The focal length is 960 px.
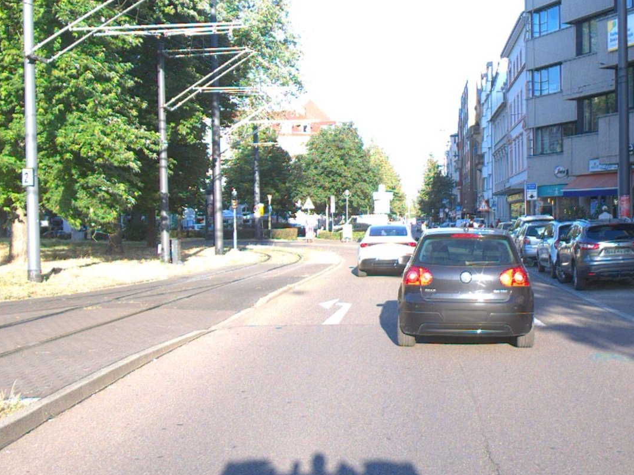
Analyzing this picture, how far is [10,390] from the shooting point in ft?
28.6

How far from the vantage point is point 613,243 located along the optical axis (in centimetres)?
2154

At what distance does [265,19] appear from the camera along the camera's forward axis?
200ft

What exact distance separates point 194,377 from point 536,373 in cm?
357

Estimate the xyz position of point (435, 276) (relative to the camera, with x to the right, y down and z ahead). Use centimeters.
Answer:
(141, 44, 1132)

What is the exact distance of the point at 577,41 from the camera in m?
50.3

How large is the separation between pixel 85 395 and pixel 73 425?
44.7 inches

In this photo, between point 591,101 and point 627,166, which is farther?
point 591,101

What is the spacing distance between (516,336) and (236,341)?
12.8 ft

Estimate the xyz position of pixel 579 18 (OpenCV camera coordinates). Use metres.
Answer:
(13.73, -10.98, 49.34)

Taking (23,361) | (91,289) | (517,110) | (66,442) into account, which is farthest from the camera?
(517,110)

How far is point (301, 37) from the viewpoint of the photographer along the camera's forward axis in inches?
2666

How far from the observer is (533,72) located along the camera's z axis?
66.3m

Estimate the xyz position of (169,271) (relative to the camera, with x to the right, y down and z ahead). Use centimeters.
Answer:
(-442, 97, 2938)

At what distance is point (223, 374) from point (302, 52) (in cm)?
5686

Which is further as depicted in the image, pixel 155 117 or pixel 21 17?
pixel 155 117

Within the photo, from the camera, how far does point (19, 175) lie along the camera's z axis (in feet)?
90.3

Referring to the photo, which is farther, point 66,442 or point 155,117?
point 155,117

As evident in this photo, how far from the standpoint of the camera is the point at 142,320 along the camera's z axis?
15653 millimetres

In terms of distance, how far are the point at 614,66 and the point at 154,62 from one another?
19.0 meters

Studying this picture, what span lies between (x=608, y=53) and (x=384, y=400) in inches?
1350

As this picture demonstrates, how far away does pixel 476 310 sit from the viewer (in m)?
11.1

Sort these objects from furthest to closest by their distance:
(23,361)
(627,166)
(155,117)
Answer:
(627,166) → (155,117) → (23,361)
